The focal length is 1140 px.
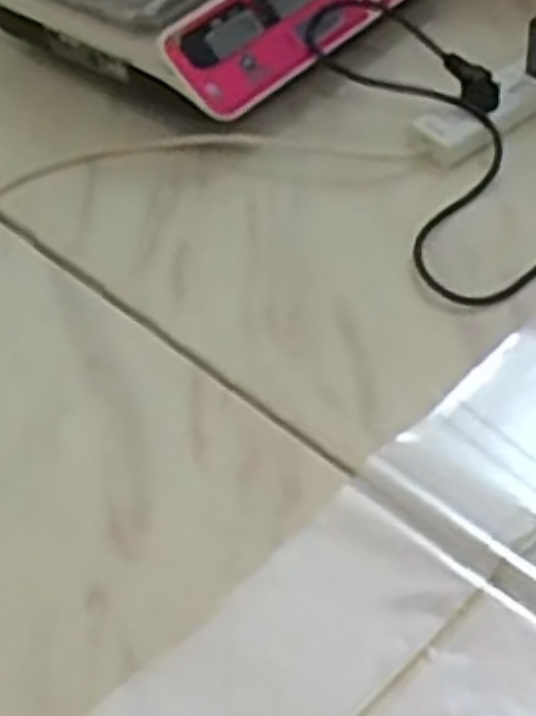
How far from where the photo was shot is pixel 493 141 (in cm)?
96.7

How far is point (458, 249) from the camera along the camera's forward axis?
908mm

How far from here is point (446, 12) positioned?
44.09 inches

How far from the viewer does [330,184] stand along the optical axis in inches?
38.31

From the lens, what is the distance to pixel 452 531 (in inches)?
28.58

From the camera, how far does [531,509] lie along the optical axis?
2.372 feet

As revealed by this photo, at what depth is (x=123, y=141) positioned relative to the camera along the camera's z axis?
1.024 m

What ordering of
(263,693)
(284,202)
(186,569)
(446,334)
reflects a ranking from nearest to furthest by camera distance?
(263,693) < (186,569) < (446,334) < (284,202)

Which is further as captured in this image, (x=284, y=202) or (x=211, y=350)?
(x=284, y=202)

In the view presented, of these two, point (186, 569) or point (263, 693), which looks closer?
point (263, 693)

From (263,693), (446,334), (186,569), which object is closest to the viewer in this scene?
(263,693)

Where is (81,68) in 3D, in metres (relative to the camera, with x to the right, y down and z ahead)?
(-0.162, -0.255, 1.056)

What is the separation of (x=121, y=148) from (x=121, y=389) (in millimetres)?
273

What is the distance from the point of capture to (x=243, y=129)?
98.4cm

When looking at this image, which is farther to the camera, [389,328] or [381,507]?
[389,328]

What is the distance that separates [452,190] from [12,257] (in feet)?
1.181

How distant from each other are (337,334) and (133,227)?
0.701 feet

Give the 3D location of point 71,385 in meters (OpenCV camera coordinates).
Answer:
(-0.141, 0.021, 0.845)

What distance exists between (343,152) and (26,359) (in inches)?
12.51

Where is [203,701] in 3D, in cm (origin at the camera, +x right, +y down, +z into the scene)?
(-3.8, 20.3, 66.7)

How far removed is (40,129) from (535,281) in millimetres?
459

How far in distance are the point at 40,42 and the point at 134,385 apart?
0.401m

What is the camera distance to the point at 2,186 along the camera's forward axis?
1006 mm
